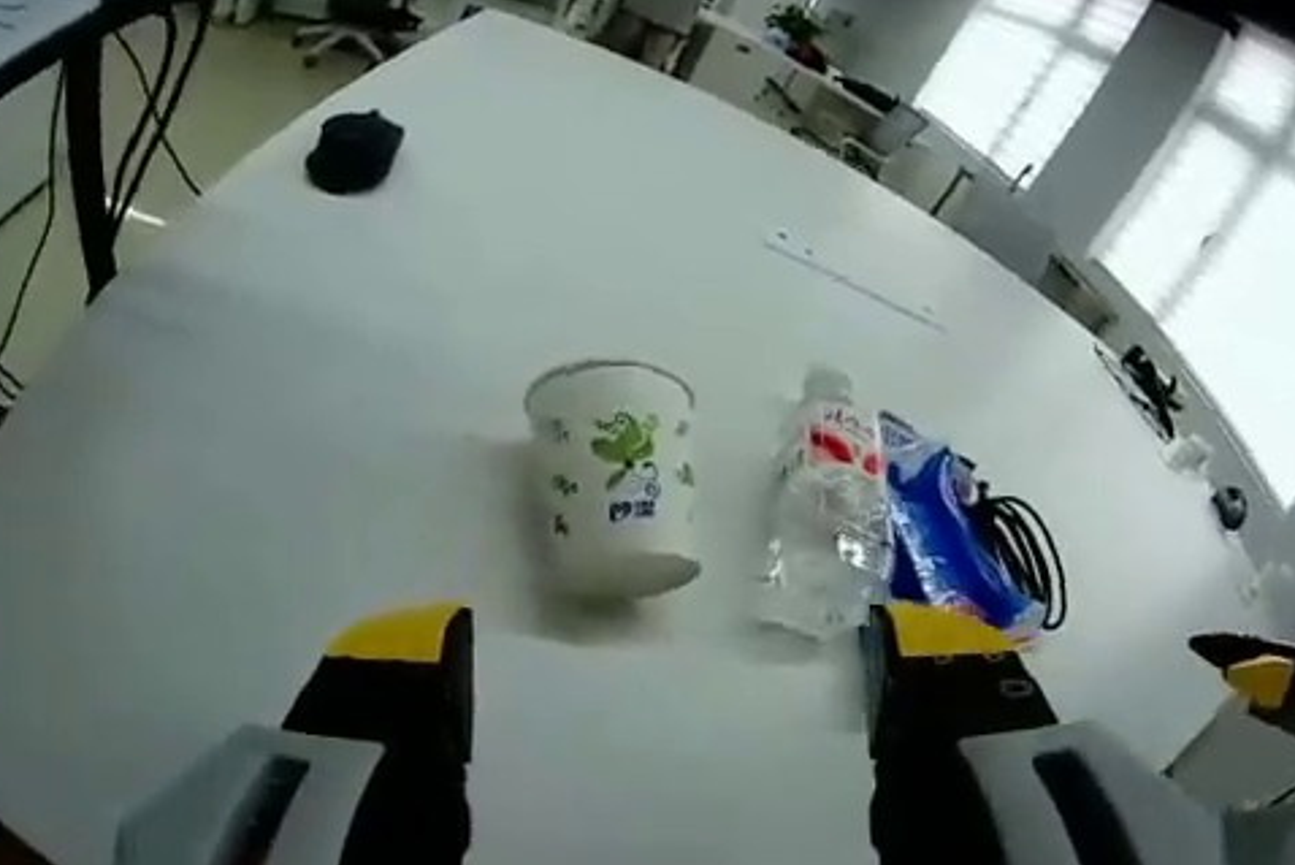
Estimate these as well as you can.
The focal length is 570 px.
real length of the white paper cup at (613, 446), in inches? approximately 3.6 in
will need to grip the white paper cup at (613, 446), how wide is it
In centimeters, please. approximately 6.0 cm
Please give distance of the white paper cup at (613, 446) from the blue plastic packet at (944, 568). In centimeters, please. approximately 21.5 cm
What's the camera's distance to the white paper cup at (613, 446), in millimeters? approximately 207 mm
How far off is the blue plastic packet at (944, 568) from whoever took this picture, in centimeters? approximately 28.6 cm
